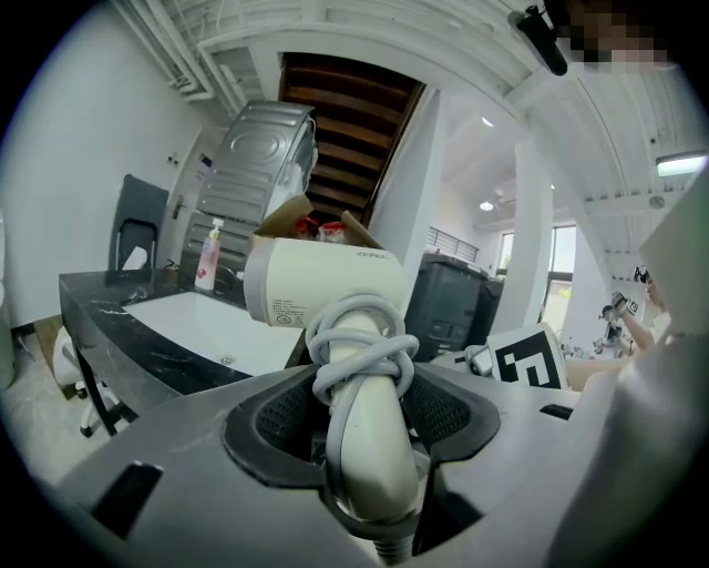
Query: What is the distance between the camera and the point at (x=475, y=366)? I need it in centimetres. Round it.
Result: 14
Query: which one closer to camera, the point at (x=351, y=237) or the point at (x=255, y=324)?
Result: point at (x=255, y=324)
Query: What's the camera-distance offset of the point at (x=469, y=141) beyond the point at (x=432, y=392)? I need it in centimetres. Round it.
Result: 237
